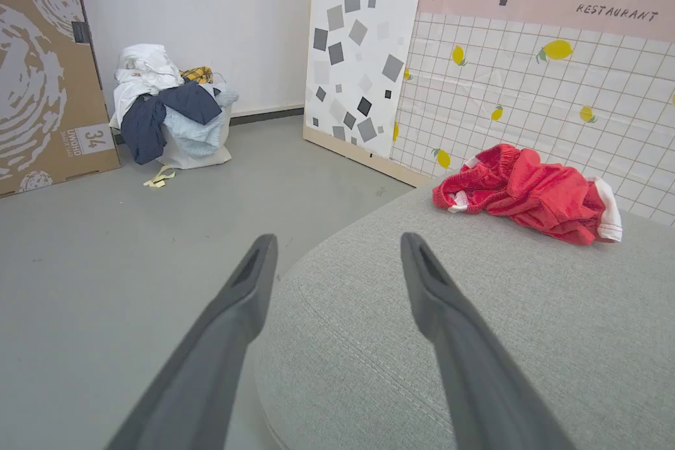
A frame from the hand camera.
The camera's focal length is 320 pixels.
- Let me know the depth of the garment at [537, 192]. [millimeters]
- I'd estimate 358 millimeters.
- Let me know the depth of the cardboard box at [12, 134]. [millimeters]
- I'd estimate 992 millimeters.
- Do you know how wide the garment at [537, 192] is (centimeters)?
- roughly 8.2 centimeters
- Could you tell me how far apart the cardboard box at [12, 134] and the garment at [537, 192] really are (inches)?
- 56.9 inches
